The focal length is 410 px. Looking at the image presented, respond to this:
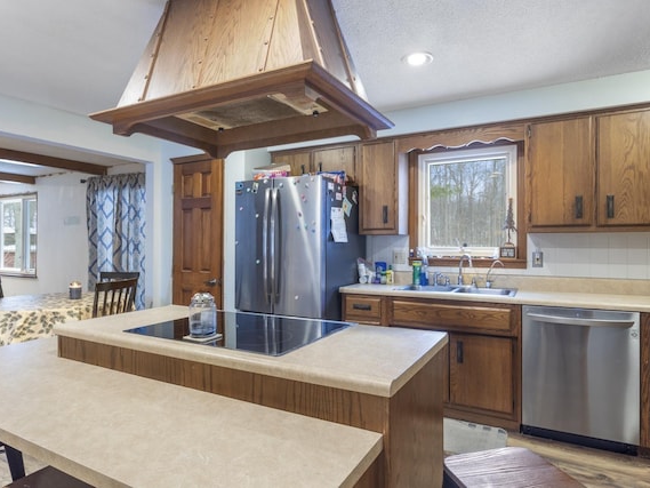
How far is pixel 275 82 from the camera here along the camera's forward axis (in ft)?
3.94

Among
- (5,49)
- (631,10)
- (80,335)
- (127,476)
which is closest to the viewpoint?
(127,476)

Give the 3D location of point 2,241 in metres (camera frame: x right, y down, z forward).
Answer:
(-5.57, -0.04, 7.13)

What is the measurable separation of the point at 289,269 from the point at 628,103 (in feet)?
8.30

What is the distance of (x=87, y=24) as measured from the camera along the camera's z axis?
6.96 ft

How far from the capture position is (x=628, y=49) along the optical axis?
93.4 inches

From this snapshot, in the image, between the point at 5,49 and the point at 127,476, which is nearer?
the point at 127,476

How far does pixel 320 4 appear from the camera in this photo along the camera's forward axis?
1588 mm

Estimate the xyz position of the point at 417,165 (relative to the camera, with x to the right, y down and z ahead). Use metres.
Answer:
(0.80, -0.68, 3.59)

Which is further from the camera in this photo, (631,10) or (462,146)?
(462,146)

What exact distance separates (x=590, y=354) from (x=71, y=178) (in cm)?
651

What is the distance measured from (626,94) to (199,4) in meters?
2.64

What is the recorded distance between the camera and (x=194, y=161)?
4.01 m

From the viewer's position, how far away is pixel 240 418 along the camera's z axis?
42.3 inches

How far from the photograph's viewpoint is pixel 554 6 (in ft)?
6.42

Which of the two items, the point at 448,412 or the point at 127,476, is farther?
the point at 448,412

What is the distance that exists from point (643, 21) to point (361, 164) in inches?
78.0

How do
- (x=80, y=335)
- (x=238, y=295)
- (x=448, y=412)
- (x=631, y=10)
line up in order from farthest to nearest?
(x=238, y=295) > (x=448, y=412) > (x=631, y=10) > (x=80, y=335)

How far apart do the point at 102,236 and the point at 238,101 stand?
4.86 metres

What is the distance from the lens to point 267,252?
3307 millimetres

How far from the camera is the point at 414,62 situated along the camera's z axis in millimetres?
2535

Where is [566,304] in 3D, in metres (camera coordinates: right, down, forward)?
(1.45, 0.36, 2.50)

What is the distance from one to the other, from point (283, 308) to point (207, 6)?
216cm
